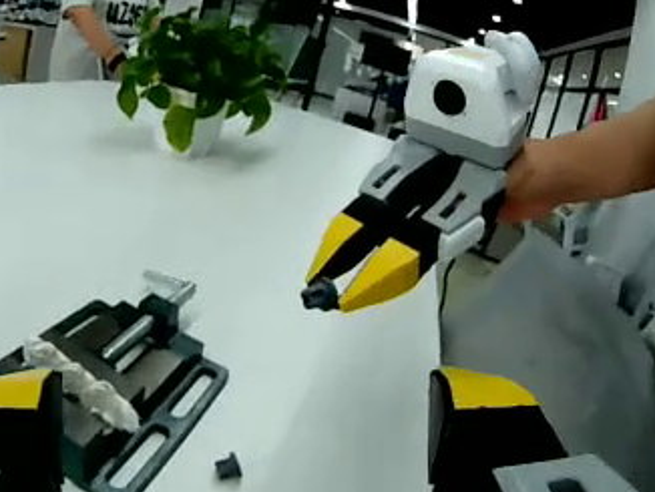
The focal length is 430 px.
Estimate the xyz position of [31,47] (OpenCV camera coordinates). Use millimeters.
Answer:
(-2957, -2002, 3210)

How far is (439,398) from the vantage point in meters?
0.105

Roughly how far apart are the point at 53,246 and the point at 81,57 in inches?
52.71

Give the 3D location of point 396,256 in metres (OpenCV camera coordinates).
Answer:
(0.038, 0.006, 0.228)

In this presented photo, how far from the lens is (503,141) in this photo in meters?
0.242

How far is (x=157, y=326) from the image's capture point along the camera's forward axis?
0.301m

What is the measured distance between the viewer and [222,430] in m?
0.275

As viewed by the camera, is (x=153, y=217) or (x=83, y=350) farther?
(x=153, y=217)

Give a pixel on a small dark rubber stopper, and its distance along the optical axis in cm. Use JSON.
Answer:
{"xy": [322, 296], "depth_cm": 22.3}

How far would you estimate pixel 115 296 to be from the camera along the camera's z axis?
35.8cm

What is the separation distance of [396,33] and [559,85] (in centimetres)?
247.5

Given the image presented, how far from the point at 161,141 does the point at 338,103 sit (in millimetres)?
4775

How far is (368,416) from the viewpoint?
0.340 meters

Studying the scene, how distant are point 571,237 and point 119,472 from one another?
255.2 centimetres

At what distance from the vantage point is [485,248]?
3.076 metres

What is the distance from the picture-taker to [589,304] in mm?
348

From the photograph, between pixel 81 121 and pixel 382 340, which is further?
pixel 81 121

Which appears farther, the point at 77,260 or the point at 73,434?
the point at 77,260
